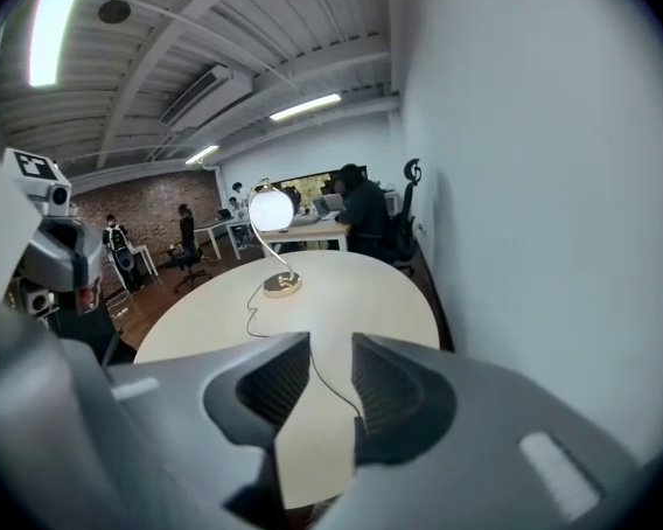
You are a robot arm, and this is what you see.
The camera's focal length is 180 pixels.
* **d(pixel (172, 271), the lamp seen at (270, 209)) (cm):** 439.7
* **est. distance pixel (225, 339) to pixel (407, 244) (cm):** 137.4
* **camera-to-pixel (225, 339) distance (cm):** 44.3
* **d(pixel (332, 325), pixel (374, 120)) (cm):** 393.0
